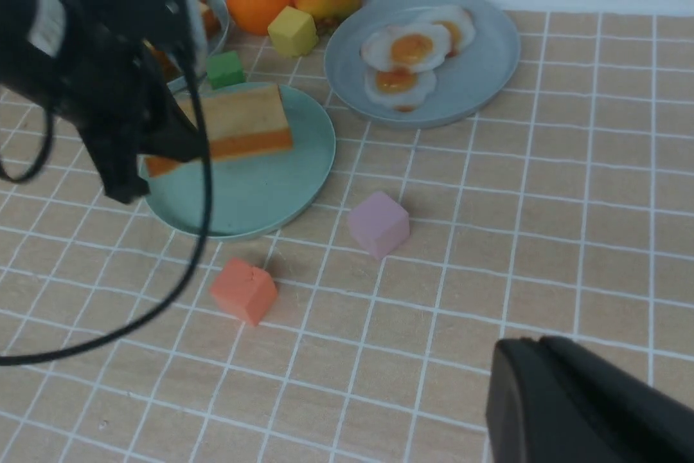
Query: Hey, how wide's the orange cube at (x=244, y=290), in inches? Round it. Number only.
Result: 2
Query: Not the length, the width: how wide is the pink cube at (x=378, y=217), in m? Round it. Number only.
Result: 0.04
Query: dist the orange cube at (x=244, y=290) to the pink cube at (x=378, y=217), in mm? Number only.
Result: 119
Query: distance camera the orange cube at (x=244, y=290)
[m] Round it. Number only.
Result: 0.45
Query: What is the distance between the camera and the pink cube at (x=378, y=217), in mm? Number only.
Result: 458
